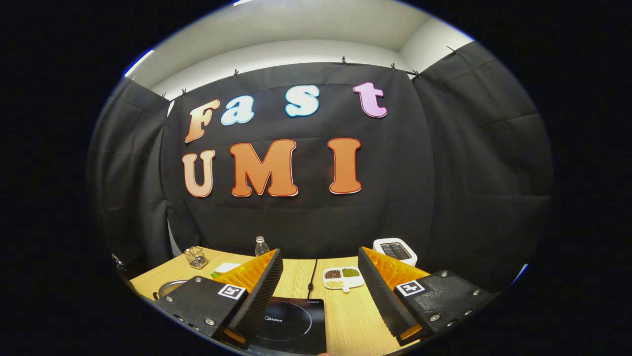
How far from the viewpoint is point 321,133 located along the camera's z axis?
77.4 centimetres

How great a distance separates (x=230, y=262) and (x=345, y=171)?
0.82m

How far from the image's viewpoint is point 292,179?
0.77 m

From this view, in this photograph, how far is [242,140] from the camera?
767 mm

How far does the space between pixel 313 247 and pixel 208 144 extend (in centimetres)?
91.9

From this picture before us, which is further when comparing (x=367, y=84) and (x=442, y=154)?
(x=367, y=84)

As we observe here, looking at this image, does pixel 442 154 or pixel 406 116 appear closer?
pixel 442 154

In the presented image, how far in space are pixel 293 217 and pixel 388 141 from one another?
2.236 feet

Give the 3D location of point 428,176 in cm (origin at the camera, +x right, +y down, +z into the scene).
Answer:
(66.0, -3.7, 76.2)

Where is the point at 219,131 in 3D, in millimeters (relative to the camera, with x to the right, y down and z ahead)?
(-577, -342, 768)

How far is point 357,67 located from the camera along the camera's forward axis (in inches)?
30.66

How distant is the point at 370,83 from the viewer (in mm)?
779

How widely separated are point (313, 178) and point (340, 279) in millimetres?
535

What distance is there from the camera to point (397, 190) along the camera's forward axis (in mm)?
768

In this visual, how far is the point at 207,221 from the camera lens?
30.39 inches

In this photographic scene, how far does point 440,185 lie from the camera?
2.354 feet

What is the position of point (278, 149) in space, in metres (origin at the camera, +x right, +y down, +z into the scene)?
(-0.194, -0.187, 0.765)

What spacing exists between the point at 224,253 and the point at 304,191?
0.66 meters

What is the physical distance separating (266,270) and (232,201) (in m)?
0.79

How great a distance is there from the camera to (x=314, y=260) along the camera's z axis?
68.0 centimetres
